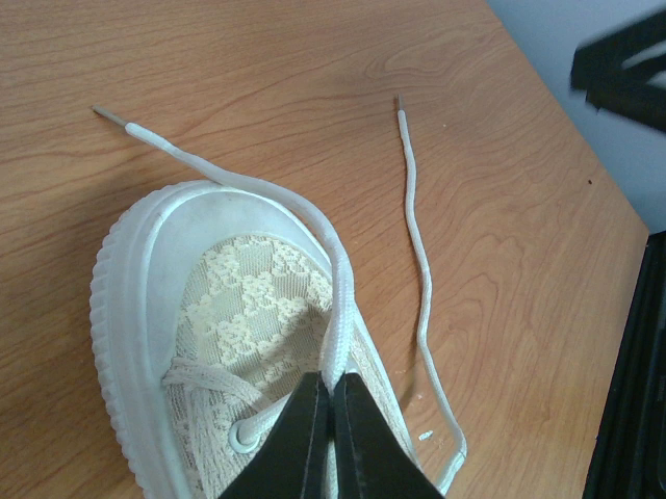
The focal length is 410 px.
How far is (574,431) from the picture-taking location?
0.922 feet

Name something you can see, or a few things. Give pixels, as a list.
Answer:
- held lace [335, 301]

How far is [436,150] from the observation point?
0.323 m

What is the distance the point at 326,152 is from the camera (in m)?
0.254

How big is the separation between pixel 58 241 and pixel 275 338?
0.092 meters

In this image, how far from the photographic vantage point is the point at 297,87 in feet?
0.860

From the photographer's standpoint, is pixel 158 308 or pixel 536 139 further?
pixel 536 139

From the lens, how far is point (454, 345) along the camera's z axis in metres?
0.250

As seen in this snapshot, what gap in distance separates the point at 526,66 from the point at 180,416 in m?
0.564

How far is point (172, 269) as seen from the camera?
4.90 inches

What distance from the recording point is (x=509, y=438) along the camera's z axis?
24.4 cm

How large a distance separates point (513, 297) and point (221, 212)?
24.4 centimetres

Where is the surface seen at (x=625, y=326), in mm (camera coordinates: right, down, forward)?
(284, 72, 385)

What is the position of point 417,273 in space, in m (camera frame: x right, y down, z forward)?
(0.056, 0.014, 0.256)

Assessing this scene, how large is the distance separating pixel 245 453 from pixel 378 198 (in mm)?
183

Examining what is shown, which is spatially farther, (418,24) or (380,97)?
(418,24)

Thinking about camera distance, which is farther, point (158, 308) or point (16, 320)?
point (16, 320)

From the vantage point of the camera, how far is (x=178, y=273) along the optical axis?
12.5 centimetres
